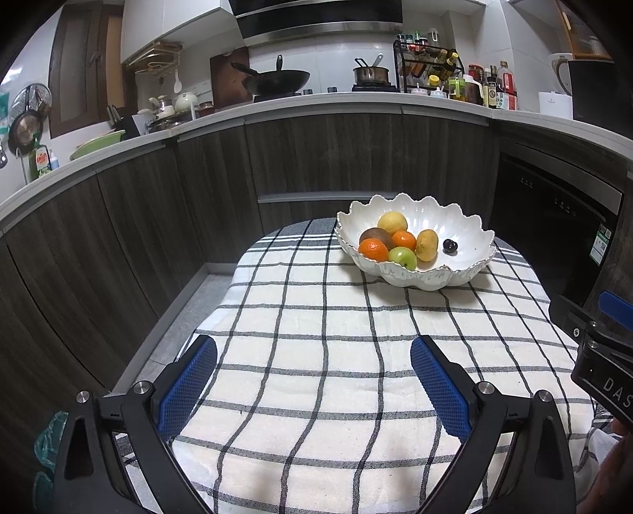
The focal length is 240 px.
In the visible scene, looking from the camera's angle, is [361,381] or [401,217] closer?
[361,381]

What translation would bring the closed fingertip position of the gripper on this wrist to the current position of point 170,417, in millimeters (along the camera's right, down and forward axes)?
(-47, 14, -72)

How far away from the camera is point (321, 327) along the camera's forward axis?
12.01 inches

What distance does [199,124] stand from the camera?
2.576 feet

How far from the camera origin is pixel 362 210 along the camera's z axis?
0.476 metres

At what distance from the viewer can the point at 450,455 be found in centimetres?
14.5

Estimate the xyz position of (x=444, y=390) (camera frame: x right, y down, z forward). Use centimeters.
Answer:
(4.8, 4.5, 7.2)

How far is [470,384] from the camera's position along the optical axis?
0.066m

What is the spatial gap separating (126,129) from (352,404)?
5.386ft

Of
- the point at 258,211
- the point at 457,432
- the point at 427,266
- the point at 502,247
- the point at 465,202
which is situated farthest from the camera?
the point at 258,211

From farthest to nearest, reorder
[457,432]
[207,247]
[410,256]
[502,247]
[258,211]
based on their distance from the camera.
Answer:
1. [207,247]
2. [258,211]
3. [502,247]
4. [410,256]
5. [457,432]

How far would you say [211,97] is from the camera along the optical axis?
1163 mm

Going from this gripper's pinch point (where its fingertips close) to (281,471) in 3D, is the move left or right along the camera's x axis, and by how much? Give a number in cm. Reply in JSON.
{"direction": "left", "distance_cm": 2.8}

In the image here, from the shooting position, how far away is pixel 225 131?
81.4cm

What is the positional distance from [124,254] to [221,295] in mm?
543

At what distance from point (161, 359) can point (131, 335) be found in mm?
169

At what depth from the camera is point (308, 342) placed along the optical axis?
286mm

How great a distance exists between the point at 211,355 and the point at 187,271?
1.146 metres

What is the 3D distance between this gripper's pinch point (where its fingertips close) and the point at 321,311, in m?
0.200

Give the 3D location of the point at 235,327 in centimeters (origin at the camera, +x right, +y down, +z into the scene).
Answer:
(-10.7, 8.0, 31.2)

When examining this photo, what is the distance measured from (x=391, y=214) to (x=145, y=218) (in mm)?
893

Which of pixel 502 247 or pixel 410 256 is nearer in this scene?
pixel 410 256

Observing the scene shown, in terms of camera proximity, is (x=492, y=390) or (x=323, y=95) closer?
(x=492, y=390)

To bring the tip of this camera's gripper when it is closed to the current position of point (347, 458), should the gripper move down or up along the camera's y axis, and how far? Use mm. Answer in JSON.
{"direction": "down", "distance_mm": 131}

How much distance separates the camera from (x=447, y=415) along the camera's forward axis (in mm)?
66

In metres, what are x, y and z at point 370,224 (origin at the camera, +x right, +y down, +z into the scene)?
(0.115, -0.090, 0.477)

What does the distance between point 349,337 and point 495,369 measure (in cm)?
19.2
